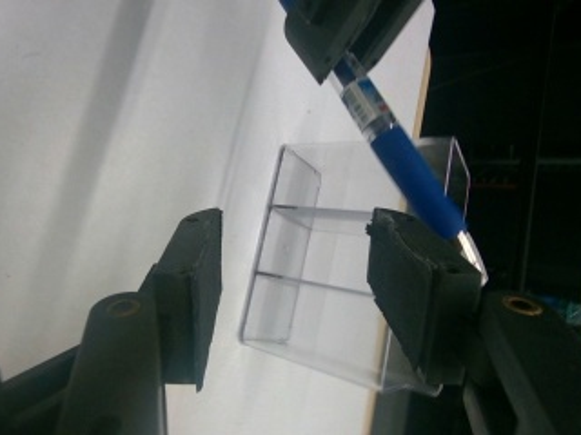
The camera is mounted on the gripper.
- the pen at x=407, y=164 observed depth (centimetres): 12.6
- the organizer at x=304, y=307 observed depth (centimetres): 21.0
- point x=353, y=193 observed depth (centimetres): 21.5
